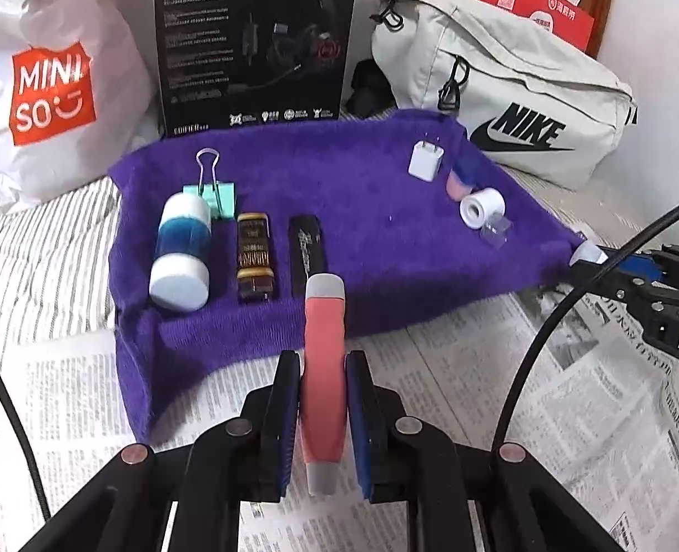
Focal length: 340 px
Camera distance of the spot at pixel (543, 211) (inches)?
About 10.3 in.
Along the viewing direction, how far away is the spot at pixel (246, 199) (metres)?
About 0.266 m.
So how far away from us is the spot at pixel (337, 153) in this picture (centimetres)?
About 32.0 cm.
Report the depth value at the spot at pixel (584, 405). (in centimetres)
About 17.7 cm.
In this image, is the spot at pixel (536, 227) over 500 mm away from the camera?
Nope.
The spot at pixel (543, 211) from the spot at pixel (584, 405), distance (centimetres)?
About 16.8 cm.
